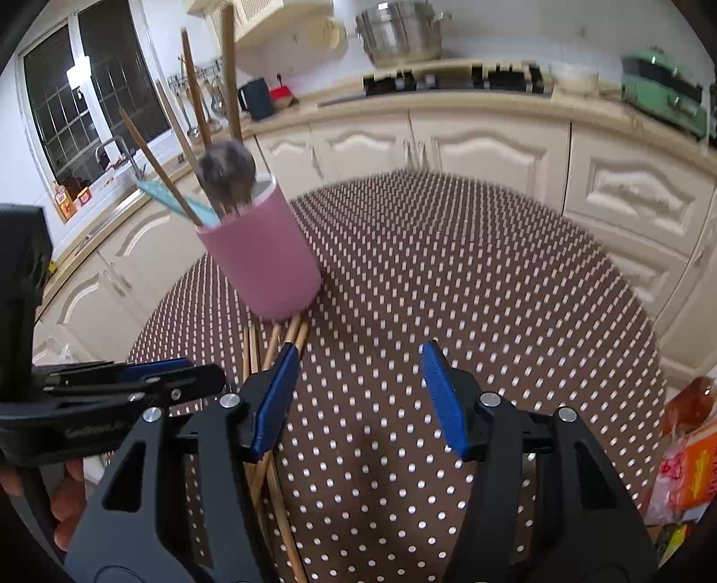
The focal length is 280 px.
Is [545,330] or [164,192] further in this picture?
[164,192]

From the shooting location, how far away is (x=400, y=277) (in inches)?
9.74

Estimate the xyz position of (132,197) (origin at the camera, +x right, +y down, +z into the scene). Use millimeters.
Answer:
(-1189, -418, 1037)

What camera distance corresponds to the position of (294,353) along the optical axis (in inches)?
4.28

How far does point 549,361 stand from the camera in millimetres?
151

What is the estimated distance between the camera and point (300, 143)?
945 mm

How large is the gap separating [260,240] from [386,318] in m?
0.116

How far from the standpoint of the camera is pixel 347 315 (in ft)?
0.757

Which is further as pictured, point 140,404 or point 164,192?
point 164,192

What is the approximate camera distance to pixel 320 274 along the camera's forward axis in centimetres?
27.9

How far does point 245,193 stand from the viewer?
0.170m

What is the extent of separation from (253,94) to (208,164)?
138.2 centimetres

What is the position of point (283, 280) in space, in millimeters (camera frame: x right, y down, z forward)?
(-65, 3, 230)

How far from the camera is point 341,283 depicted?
26.1 centimetres

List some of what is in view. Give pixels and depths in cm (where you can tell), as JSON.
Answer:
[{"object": "orange bag", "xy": [689, 449]}, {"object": "pink cup", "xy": [262, 260], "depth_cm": 21.0}, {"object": "green appliance", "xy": [663, 99]}]

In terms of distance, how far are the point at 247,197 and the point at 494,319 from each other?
0.656 feet

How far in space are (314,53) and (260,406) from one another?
67.70 inches

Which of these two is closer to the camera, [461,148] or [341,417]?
[341,417]
